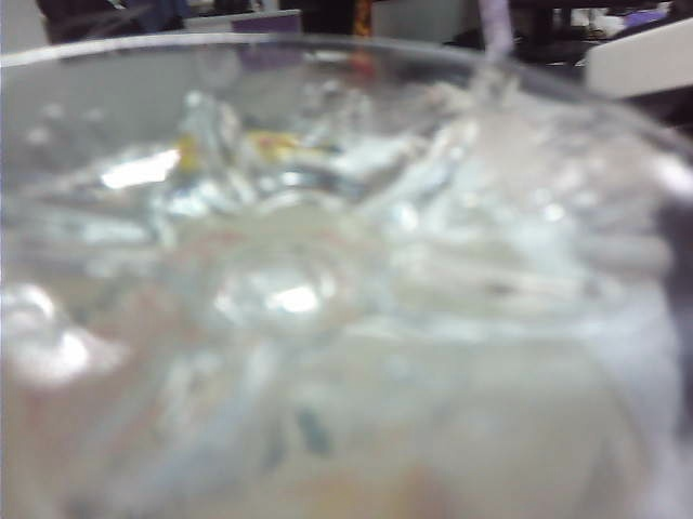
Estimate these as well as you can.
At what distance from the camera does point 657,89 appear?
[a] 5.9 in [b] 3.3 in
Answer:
a
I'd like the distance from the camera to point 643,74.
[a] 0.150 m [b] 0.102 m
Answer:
a
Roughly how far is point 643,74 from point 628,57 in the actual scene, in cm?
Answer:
0.7 cm
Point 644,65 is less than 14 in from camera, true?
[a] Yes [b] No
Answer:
a
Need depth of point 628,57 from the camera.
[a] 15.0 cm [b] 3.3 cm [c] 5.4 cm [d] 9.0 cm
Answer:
a
